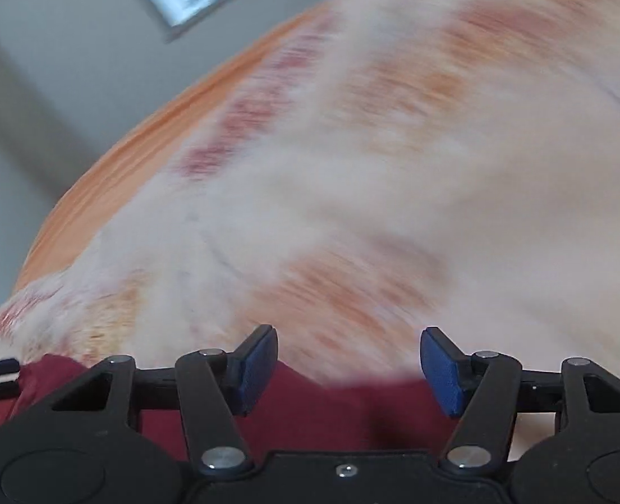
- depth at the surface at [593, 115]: 19 cm
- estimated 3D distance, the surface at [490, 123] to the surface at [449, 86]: 5 cm
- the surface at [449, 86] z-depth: 26 cm
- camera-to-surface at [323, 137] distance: 34 cm
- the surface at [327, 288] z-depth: 27 cm
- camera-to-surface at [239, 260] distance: 33 cm
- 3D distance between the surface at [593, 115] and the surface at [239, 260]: 27 cm
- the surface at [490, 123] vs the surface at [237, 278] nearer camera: the surface at [490, 123]
